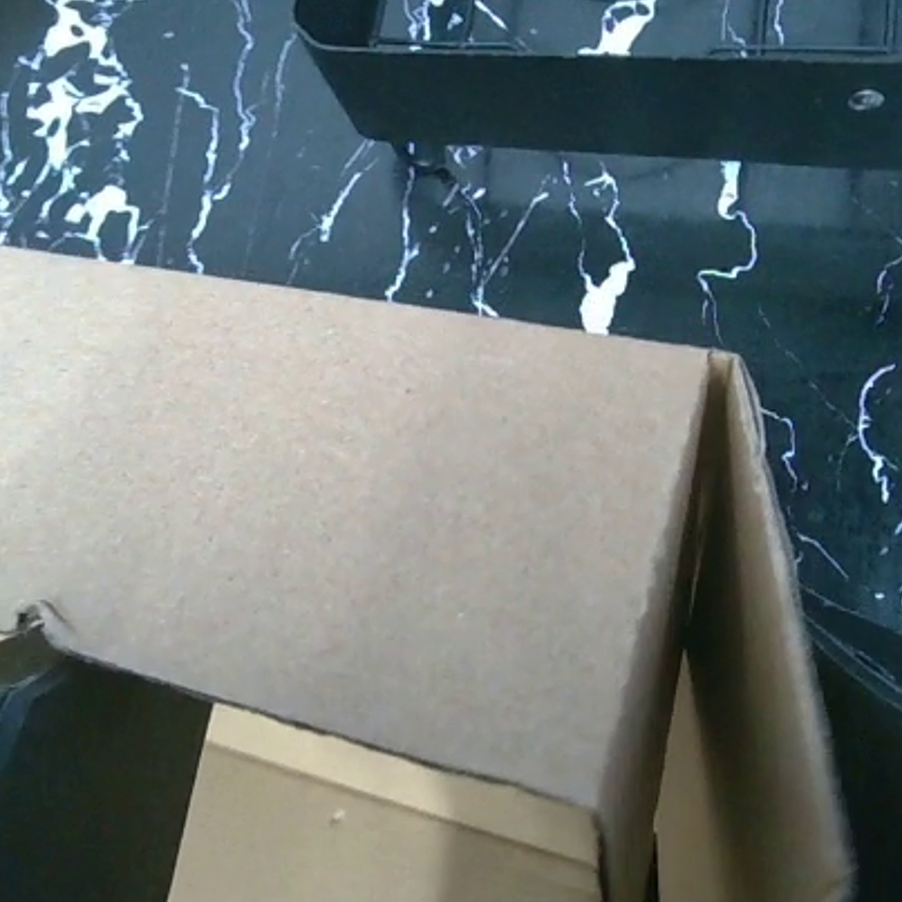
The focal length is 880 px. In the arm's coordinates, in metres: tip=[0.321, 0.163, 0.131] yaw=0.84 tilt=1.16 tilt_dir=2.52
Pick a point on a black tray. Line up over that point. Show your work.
Black tray: at (639, 88)
Going straight down, the gripper lands at: (455, 558)
Gap right in the picture ≈ 0.036 m
Gap up in the picture ≈ 0.128 m
Picture right, in the arm's axes = (cos(yaw), sin(yaw)) = (cos(0.84), sin(0.84)) = (0.667, 0.745)
Picture up, in the arm's axes = (-sin(yaw), cos(yaw)) = (-0.745, 0.667)
Move = gap right · picture right + gap up · picture up = 0.036 · (0.667, 0.745) + 0.128 · (-0.745, 0.667) = (-0.071, 0.112) m
Goal = tip + move = (0.321, 0.163) + (-0.071, 0.112) = (0.250, 0.275) m
Length of the move = √((-0.071)² + 0.112²) = 0.133 m
Lined up before moving (within 0.02 m)? 0.133 ≥ 0.02, so no
